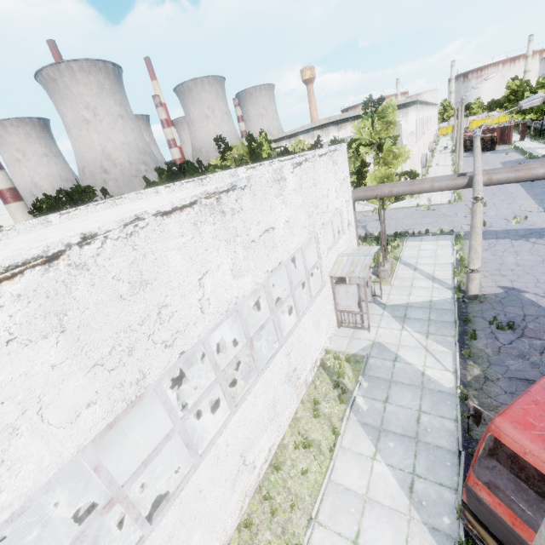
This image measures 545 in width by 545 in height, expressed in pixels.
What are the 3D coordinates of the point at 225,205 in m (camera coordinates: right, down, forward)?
(-1.11, -1.56, 6.38)

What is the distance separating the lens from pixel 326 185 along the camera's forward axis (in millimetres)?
11656

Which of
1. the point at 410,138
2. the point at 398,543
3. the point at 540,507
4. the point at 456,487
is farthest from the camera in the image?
the point at 410,138

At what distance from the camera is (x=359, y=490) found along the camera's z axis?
7133 millimetres

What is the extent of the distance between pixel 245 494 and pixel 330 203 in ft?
35.4

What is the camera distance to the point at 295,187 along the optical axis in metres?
9.31

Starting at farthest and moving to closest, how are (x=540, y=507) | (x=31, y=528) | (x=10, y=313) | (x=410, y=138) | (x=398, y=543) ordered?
(x=410, y=138) > (x=31, y=528) > (x=398, y=543) > (x=540, y=507) > (x=10, y=313)

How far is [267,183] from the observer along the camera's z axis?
7859mm

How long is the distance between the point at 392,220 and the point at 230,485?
25.3 metres

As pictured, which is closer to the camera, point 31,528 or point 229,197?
point 229,197

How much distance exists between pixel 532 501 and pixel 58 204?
3183cm

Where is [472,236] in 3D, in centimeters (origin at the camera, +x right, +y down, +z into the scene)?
(889, -161, 1212)

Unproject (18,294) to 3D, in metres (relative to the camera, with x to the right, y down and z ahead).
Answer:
(-3.10, 0.26, 3.32)

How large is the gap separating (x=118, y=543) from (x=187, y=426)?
3354 mm

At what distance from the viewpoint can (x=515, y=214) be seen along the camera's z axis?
20.8 m

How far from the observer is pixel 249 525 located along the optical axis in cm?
693

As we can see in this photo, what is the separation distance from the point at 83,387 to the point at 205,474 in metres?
3.75

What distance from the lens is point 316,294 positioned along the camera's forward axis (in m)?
11.2

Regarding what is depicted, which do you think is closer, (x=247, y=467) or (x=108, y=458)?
(x=247, y=467)

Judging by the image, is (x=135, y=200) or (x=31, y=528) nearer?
(x=31, y=528)

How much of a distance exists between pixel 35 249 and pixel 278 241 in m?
5.98

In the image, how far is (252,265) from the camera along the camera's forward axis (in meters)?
7.33

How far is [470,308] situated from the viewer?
40.9ft
